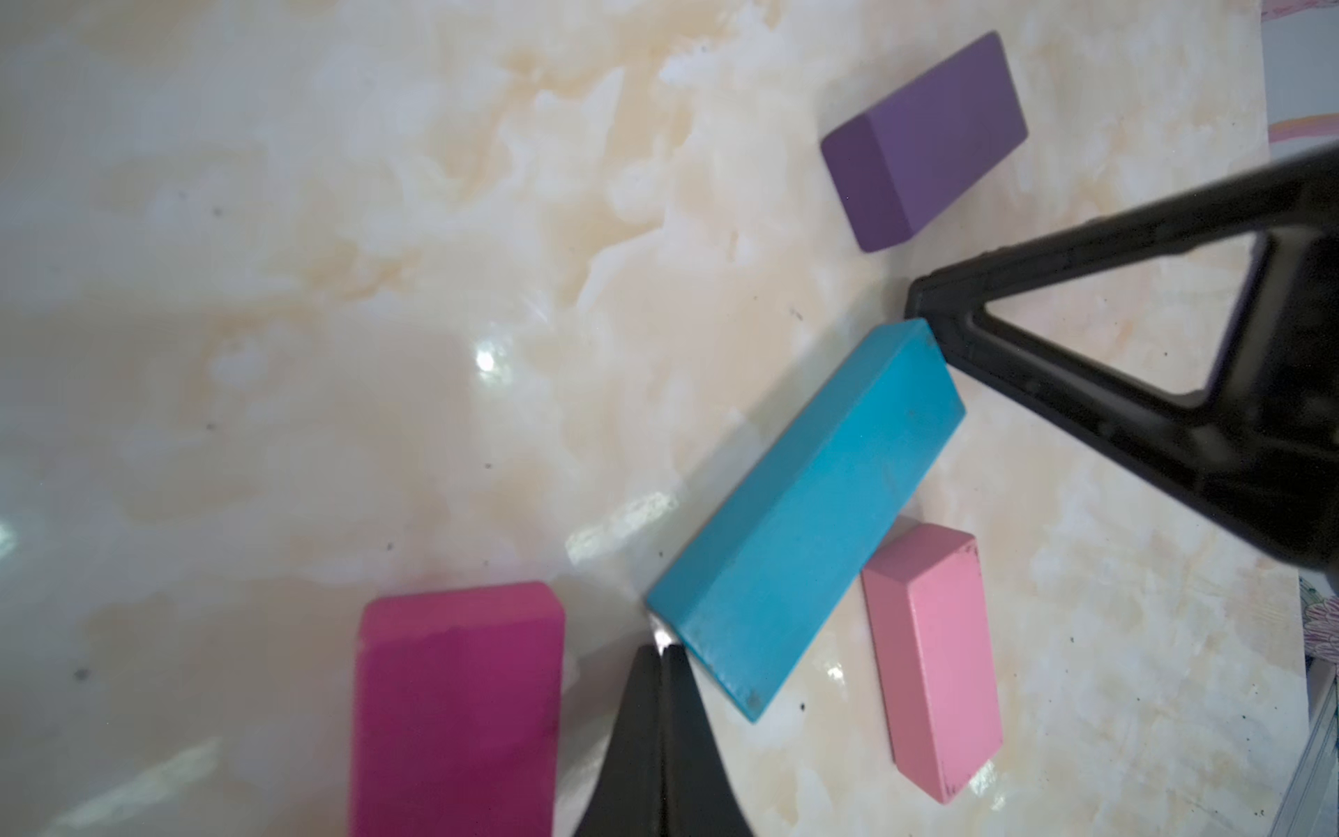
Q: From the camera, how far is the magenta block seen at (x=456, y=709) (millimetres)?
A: about 68 mm
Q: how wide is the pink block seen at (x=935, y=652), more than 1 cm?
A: yes
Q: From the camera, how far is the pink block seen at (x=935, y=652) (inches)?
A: about 4.6 in
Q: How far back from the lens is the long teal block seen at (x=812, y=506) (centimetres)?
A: about 9.6 cm
